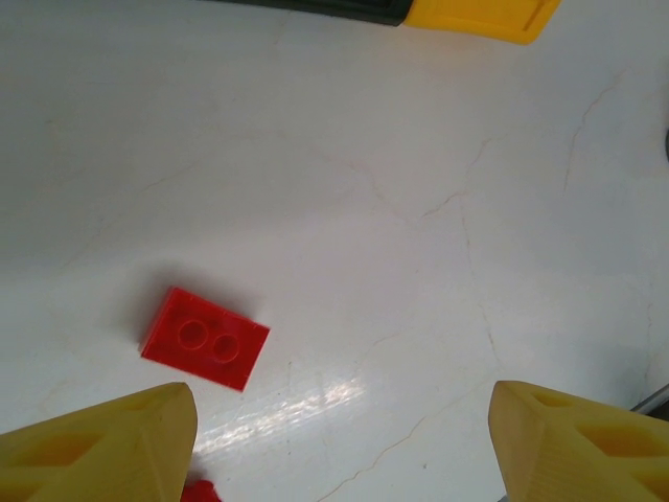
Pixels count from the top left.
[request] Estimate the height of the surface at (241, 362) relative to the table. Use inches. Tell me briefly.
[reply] Its height is 0.9 inches.
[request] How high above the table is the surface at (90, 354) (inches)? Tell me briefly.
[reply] It's 0.0 inches up.
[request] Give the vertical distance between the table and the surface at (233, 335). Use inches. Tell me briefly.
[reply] It's 0.8 inches up.
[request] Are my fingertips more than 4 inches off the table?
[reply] Yep
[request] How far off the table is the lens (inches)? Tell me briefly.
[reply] The camera is at 8.2 inches.
